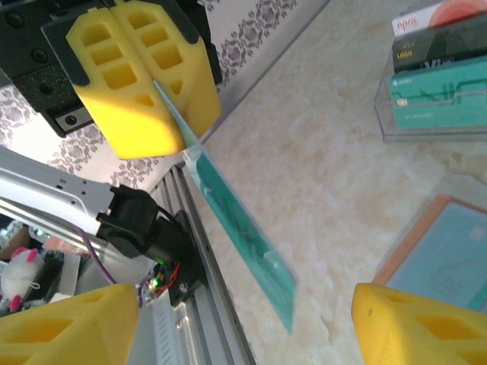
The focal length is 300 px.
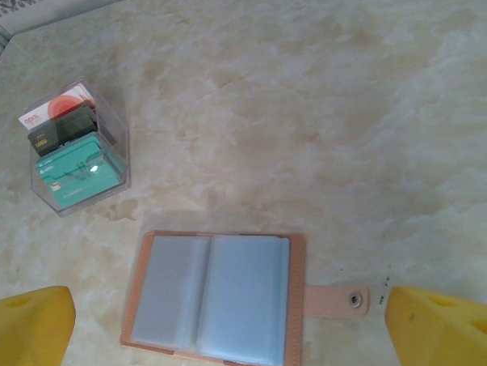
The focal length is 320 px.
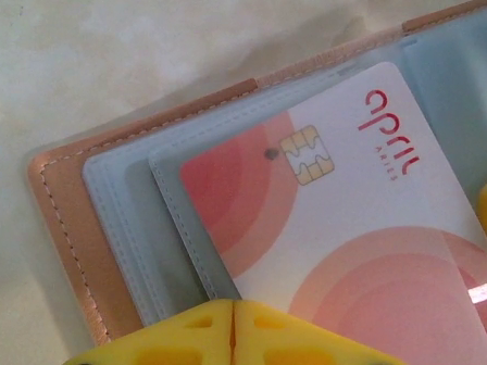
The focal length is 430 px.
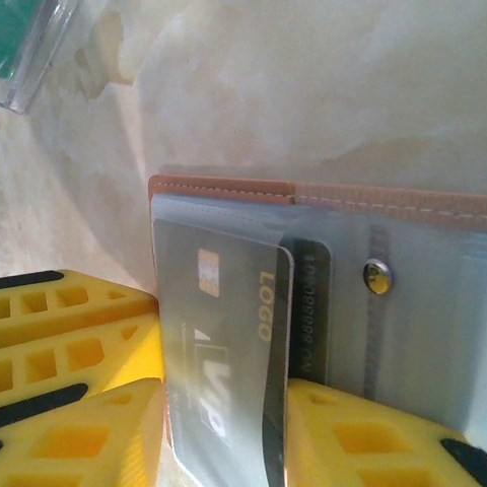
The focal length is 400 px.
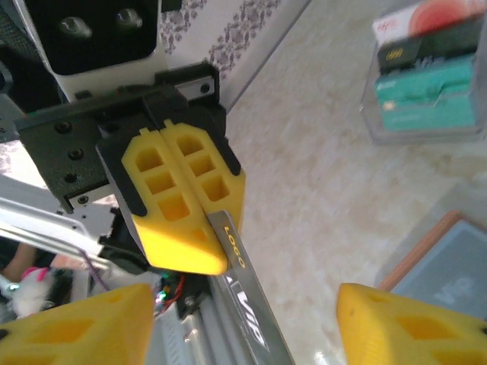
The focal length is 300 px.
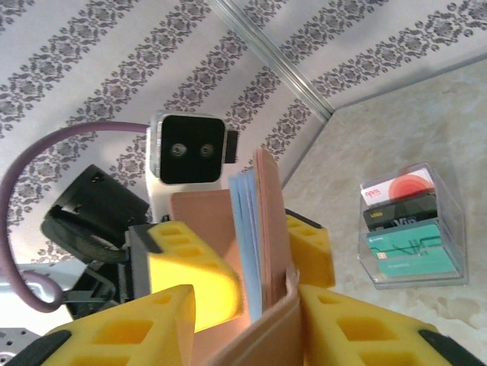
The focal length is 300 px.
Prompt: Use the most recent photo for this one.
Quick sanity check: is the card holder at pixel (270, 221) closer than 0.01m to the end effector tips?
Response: no

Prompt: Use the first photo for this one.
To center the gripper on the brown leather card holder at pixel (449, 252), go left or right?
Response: To line up with the brown leather card holder at pixel (449, 252), the gripper must shift right.

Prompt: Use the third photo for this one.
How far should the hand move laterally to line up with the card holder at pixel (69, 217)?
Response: Compared with the fingertips, the card holder at pixel (69, 217) sits off to the side by 0.036m to the left.

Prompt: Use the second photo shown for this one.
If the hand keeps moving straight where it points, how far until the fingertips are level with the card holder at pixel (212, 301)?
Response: The approach-axis offset between the TCP and the card holder at pixel (212, 301) is 0.125m.

